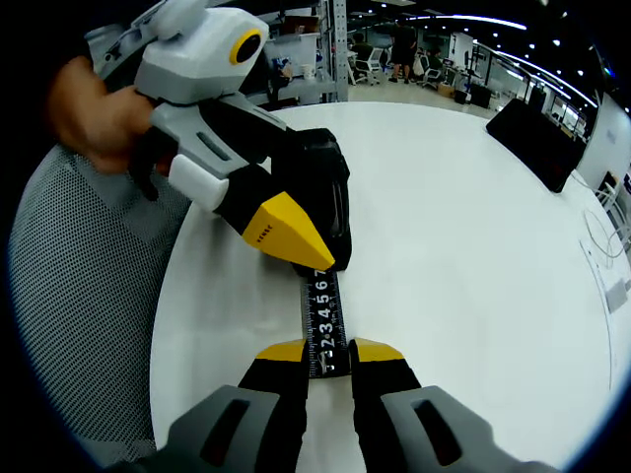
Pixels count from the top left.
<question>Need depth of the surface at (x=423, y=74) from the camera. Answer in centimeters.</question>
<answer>It's about 315.8 cm away.</answer>
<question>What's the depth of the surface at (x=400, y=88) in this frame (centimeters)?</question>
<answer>Approximately 312.1 cm.</answer>
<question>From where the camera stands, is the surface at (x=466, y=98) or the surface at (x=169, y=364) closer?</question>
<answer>Going with the surface at (x=169, y=364).</answer>
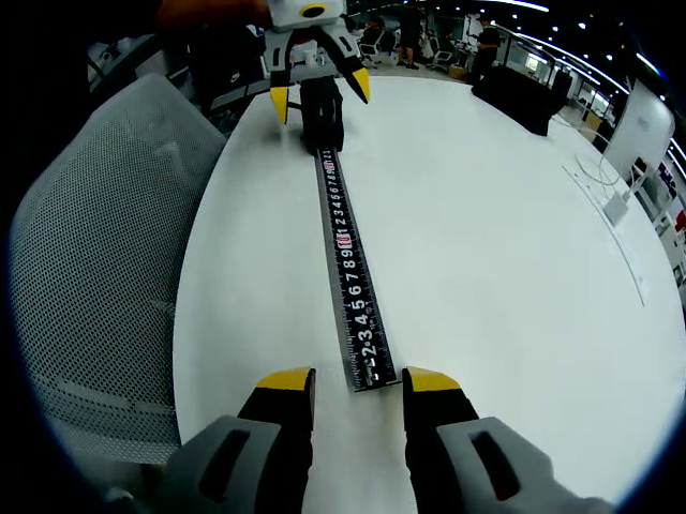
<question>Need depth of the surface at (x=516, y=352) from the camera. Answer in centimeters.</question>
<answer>It's about 12.4 cm away.</answer>
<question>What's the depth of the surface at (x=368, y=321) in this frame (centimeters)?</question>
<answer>Approximately 13.3 cm.</answer>
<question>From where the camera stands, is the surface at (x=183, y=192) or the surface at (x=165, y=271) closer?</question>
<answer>Going with the surface at (x=165, y=271).</answer>
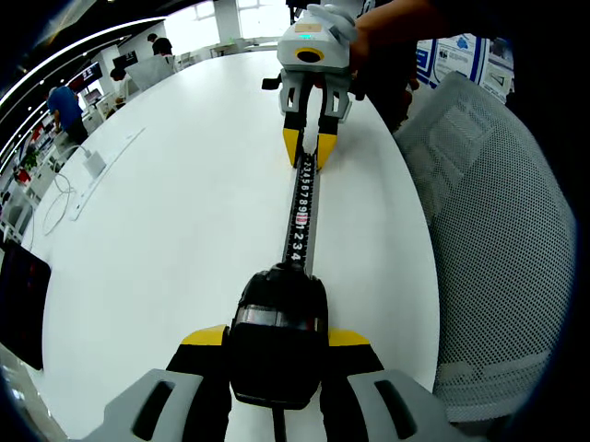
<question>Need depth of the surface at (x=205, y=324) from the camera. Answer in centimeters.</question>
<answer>It's about 14.8 cm away.</answer>
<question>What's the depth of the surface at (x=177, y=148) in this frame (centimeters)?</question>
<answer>Approximately 28.7 cm.</answer>
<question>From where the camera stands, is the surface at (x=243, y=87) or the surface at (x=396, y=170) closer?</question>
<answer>Going with the surface at (x=396, y=170).</answer>
